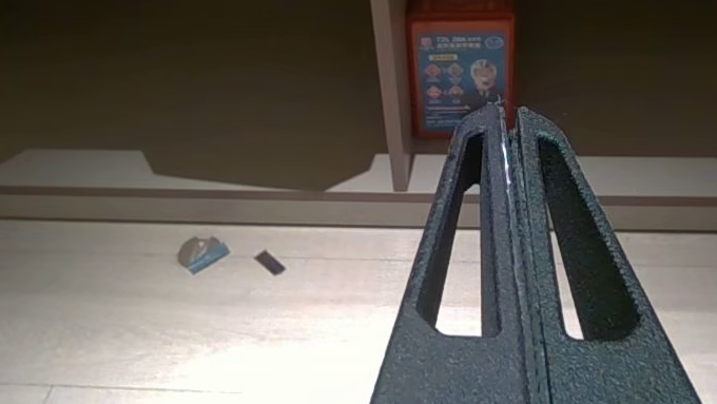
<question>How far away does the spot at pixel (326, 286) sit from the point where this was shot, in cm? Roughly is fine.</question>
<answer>about 92 cm</answer>
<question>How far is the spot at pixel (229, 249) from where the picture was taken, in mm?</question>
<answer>about 981 mm</answer>
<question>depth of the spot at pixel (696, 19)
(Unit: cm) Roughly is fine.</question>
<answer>about 108 cm</answer>
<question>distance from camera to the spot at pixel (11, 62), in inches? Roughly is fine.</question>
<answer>about 48 in</answer>
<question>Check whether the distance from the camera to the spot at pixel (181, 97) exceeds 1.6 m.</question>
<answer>no</answer>
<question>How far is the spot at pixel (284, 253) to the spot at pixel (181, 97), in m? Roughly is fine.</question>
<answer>about 0.31 m</answer>
